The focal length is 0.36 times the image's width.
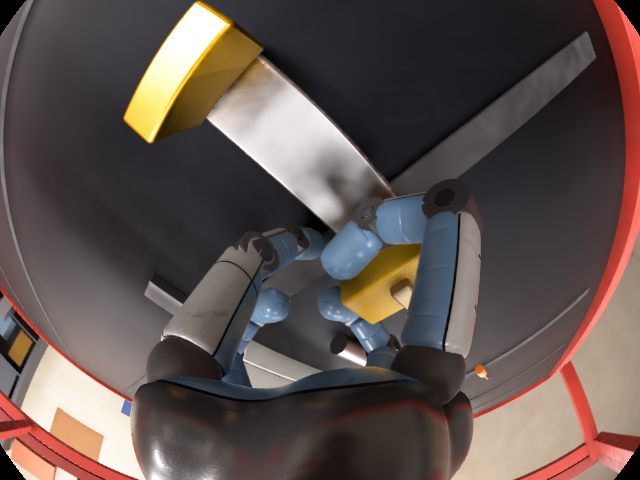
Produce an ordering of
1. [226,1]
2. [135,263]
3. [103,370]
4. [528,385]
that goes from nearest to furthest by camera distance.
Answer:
[226,1] < [135,263] < [103,370] < [528,385]

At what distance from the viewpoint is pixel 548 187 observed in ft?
0.371

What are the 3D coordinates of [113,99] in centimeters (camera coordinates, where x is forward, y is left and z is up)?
(8.2, 13.0, 8.9)

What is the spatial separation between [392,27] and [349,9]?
0.022m

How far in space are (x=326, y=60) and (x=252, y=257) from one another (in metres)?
0.094

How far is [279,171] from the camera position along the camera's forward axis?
105 millimetres

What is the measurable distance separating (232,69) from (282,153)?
4.5 centimetres

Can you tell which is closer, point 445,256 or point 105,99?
point 445,256

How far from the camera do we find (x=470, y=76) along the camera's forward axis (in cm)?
8.1

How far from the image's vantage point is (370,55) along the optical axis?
82 mm

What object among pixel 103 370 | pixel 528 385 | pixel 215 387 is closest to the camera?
pixel 215 387

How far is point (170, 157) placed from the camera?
0.110m

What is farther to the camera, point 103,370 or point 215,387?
point 103,370

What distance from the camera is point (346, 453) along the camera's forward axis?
1.9 cm

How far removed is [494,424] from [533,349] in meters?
4.382

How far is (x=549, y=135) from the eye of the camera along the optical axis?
0.090 meters

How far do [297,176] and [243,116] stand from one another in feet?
0.127

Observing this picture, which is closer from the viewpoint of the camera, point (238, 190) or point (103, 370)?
point (238, 190)

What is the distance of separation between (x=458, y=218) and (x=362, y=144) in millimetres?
71

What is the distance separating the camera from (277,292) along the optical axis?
0.368 ft

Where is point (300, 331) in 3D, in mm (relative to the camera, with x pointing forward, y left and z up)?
(206, 19, -87)

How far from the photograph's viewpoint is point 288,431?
22 millimetres

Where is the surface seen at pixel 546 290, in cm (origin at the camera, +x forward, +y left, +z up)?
(18.9, -29.6, -6.6)
